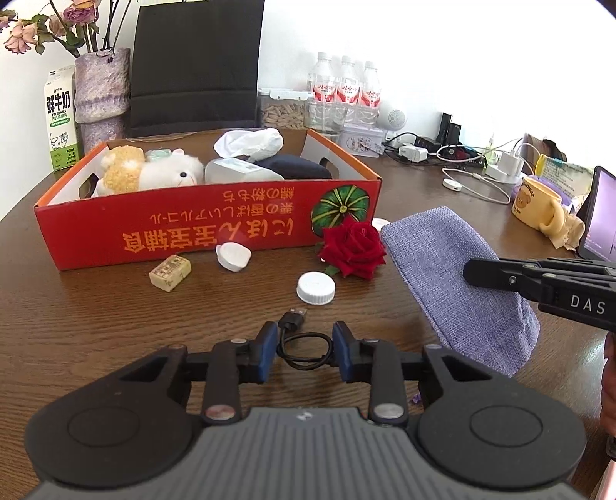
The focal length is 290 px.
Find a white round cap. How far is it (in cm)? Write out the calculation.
Pixel: (315, 287)
Opposite edges: (297, 285), (334, 291)
Apparent span = √((334 - 297)² + (291 - 285)²) = 37 px
Actual span ≈ 2.9 cm
Depth = focal length · actual span / apparent span = 290 · 2.9 / 37 = 22.7 cm
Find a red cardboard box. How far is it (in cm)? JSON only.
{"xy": [154, 224], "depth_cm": 21.7}
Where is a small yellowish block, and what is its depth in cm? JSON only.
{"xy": [165, 276], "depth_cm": 20.9}
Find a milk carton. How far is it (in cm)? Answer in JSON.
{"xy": [69, 150], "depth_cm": 43.9}
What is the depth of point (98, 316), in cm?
17.9
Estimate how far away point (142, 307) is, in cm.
19.5
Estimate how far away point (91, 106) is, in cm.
38.7
